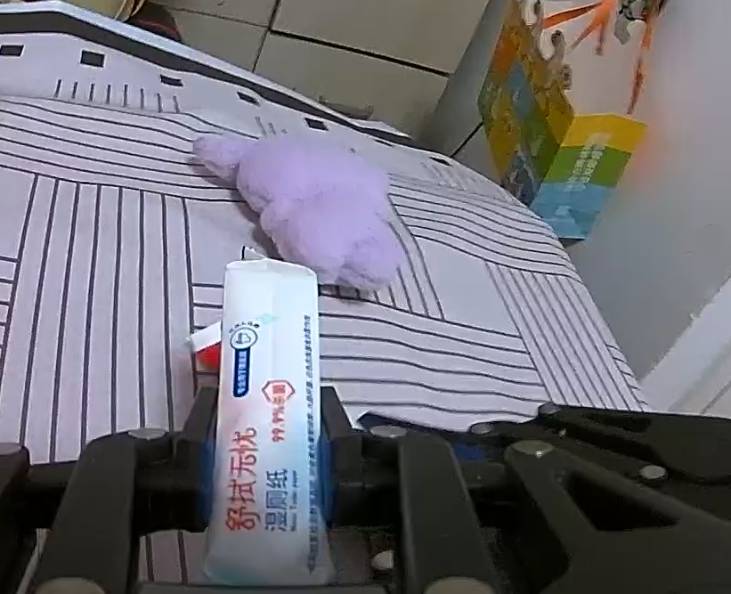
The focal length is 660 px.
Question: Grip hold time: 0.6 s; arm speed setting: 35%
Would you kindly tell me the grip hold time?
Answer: 0.6 s

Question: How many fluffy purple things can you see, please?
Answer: There is one fluffy purple thing.

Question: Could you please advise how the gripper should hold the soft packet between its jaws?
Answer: Gently, without squeezing hard

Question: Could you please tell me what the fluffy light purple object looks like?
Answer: A plush toy

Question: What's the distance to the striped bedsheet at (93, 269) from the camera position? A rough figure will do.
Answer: 251 millimetres

